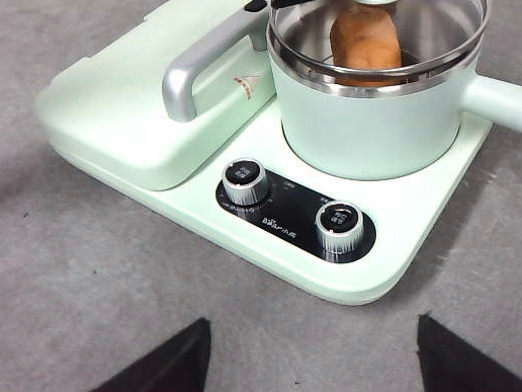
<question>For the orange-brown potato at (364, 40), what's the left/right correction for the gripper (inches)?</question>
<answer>right by 1.5 inches</answer>
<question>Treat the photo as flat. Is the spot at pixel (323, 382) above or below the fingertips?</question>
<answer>below</answer>
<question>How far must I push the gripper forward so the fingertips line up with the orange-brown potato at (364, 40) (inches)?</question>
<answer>9.9 inches</answer>
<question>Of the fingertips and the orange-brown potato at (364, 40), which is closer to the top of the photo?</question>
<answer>the orange-brown potato at (364, 40)</answer>
